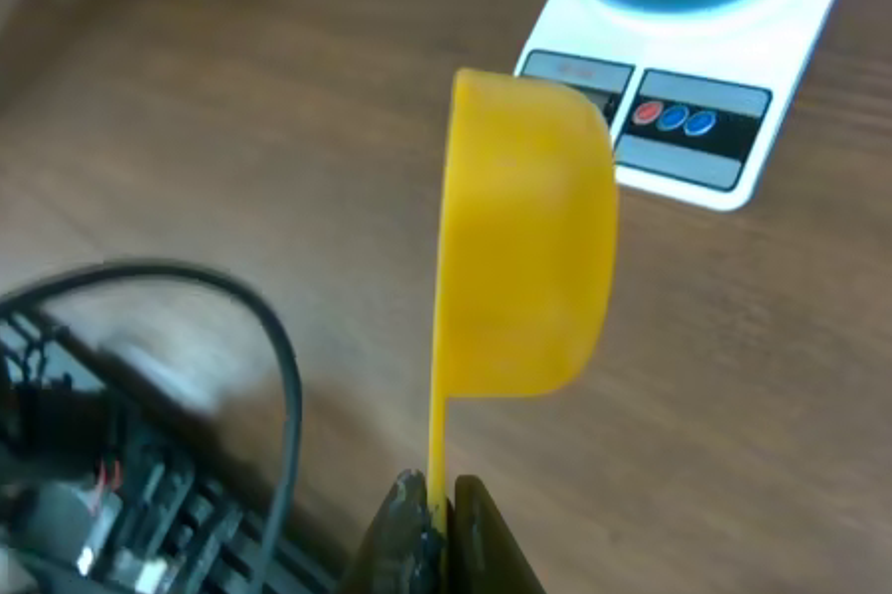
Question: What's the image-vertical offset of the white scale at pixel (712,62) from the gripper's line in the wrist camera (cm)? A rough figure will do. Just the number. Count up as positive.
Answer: 3

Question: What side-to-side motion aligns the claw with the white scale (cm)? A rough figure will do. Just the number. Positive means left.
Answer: -14

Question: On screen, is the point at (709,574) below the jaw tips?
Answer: yes

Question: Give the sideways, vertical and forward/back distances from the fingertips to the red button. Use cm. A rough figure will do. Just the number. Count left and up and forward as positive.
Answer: -11, 0, 28

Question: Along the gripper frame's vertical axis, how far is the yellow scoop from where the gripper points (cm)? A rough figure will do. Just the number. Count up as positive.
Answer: 4

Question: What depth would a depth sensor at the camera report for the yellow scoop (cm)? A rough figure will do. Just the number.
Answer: 10

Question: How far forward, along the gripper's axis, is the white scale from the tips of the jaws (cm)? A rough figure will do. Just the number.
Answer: 28

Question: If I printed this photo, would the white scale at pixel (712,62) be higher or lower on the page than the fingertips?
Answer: higher

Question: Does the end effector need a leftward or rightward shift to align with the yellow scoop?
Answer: right

